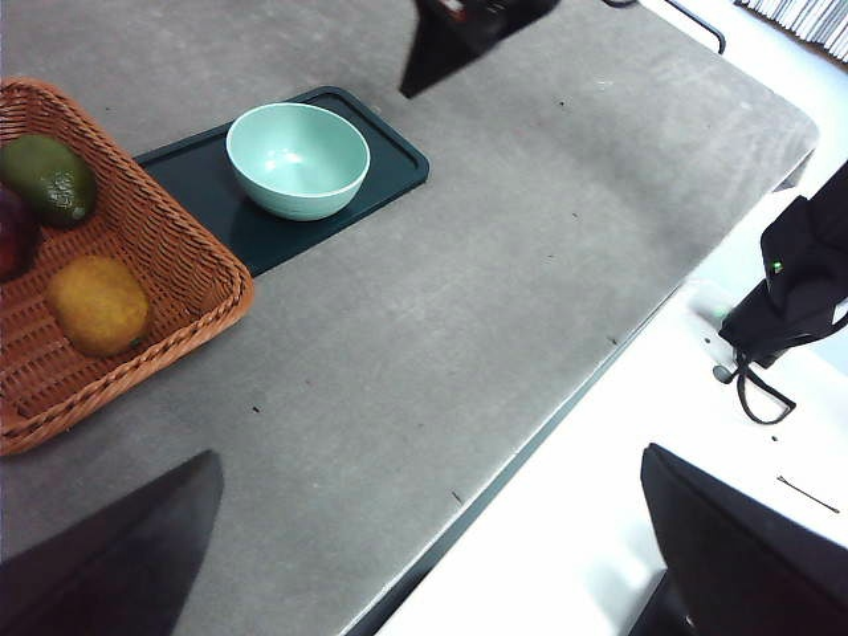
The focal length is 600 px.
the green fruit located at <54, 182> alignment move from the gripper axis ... Left by 27.7 cm, then up by 1.0 cm.
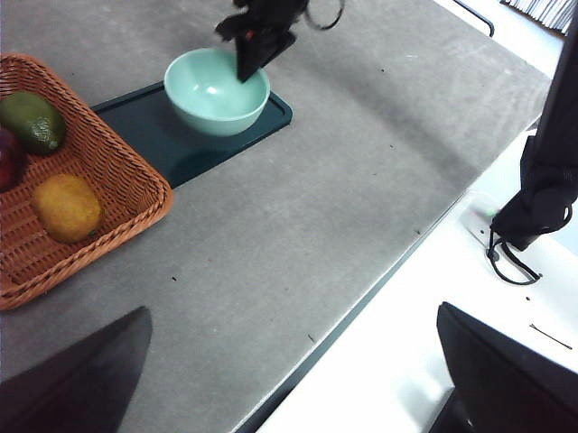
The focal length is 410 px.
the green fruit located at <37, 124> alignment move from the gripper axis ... Left by 27.7 cm, then up by 1.0 cm.
